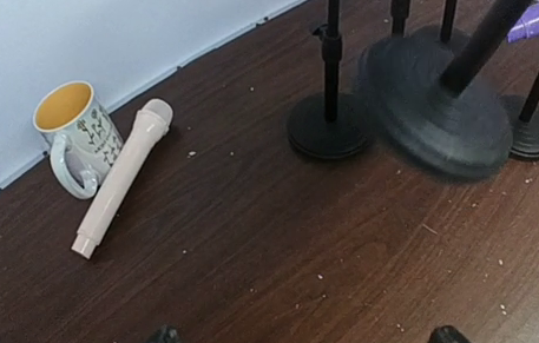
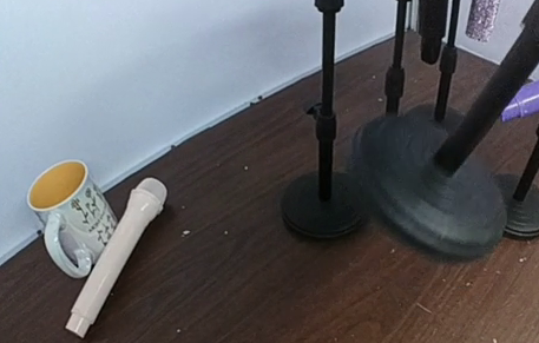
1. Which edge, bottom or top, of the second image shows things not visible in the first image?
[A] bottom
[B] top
[B] top
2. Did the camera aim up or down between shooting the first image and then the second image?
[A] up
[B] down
[A] up
